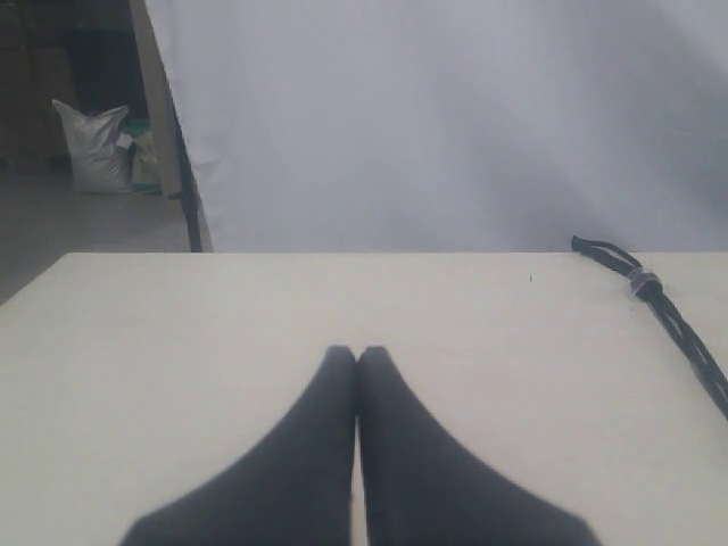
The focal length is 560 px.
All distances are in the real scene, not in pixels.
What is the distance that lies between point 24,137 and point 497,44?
329.8 cm

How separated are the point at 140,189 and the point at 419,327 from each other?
2.917 metres

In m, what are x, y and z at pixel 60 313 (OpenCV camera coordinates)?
(-0.303, 0.066, 0.569)

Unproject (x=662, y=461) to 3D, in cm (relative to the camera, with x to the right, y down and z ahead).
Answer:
(20.5, 14.5, 38.6)

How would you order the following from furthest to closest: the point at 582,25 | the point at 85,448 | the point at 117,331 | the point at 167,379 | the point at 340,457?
1. the point at 582,25
2. the point at 117,331
3. the point at 167,379
4. the point at 85,448
5. the point at 340,457

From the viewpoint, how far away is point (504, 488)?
6.6 cm

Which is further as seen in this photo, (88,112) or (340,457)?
(88,112)

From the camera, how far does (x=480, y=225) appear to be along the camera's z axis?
0.884 metres

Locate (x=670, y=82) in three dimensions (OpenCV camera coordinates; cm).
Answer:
(43.7, -23.5, 80.2)

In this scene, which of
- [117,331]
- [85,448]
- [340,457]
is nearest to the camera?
[340,457]

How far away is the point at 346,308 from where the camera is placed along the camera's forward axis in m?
0.583

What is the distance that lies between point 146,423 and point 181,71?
23.17 inches

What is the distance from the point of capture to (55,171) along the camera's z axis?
3.371 metres

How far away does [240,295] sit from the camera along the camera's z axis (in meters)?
0.610

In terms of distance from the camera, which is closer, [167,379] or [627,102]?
[167,379]

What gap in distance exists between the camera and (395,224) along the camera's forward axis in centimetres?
89.2

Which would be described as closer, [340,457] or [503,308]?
[340,457]

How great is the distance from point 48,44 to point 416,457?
367.2 centimetres

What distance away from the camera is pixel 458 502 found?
0.061 meters

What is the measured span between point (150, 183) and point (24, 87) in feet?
2.981

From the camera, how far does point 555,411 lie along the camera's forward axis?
1.426 ft

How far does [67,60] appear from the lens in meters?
3.147

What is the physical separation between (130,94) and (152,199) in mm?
710
